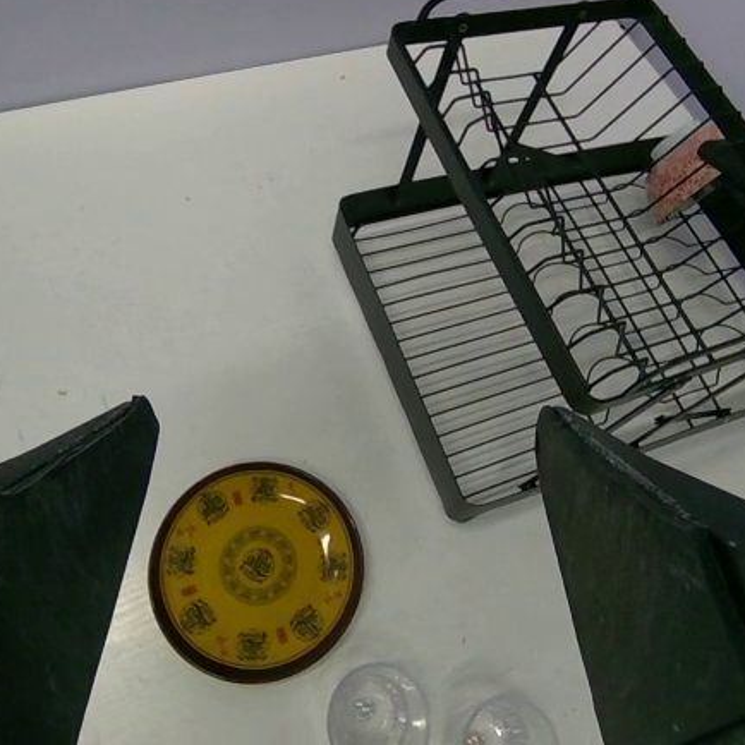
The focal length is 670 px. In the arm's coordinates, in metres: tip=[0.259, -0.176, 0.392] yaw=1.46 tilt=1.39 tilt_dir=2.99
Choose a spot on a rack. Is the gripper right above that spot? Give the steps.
Rack: at (519, 273)
Where the gripper would land: (252, 615)
Error right in the picture ≈ 0.110 m
Error up in the picture ≈ 0.141 m
Picture right, in the arm's axes = (cos(yaw), sin(yaw)) = (cos(1.46), sin(1.46)) = (0.111, 0.994)
Picture up, in the arm's axes = (-sin(yaw), cos(yaw)) = (-0.994, 0.111)
Move = error right × picture right + error up × picture up = 0.110 × (0.111, 0.994) + 0.141 × (-0.994, 0.111) = (-0.128, 0.125) m
Target = tip + move = (0.259, -0.176) + (-0.128, 0.125) = (0.131, -0.051) m
Distance to move = √((-0.128)² + 0.125²) = 0.179 m
Lined up (within 0.02 m)? 0.179 ≥ 0.02, so no
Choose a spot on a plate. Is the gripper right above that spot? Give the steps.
Plate: at (256, 569)
Where the gripper would land: (252, 615)
Error right in the picture ≈ 0.001 m
Error up in the picture ≈ 0.031 m
Picture right, in the arm's axes = (cos(yaw), sin(yaw)) = (cos(1.46), sin(1.46)) = (0.111, 0.994)
Picture up, in the arm's axes = (-sin(yaw), cos(yaw)) = (-0.994, 0.111)
Move = error right × picture right + error up × picture up = 0.001 × (0.111, 0.994) + 0.031 × (-0.994, 0.111) = (-0.031, 0.004) m
Target = tip + move = (0.259, -0.176) + (-0.031, 0.004) = (0.228, -0.172) m
Distance to move = √((-0.031)² + 0.004²) = 0.031 m
Lined up (within 0.02 m)? 0.031 ≥ 0.02, so no
